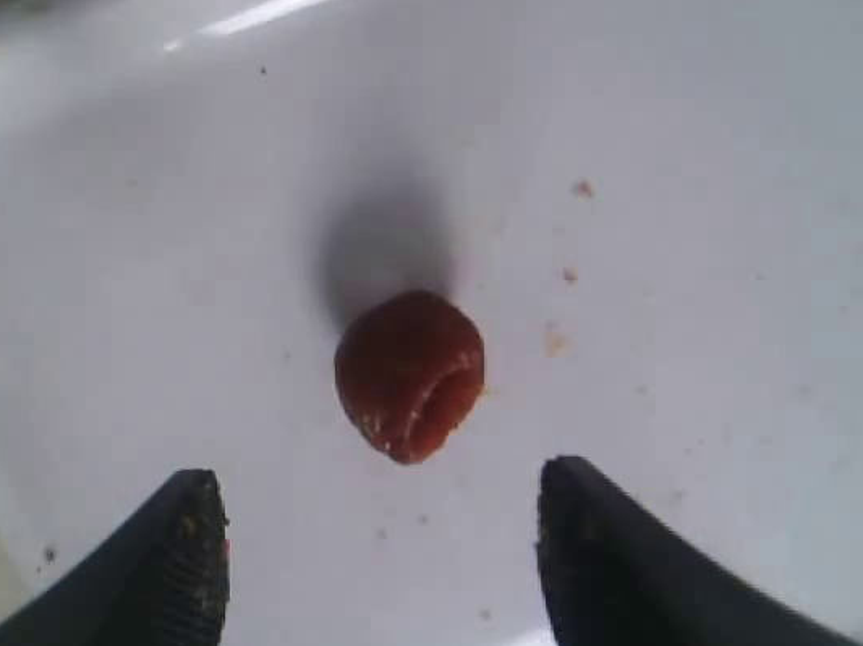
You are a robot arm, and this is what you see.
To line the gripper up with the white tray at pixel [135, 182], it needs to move 1.8 inches left.
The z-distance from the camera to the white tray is 6.0 inches.
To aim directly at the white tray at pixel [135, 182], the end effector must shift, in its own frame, up.
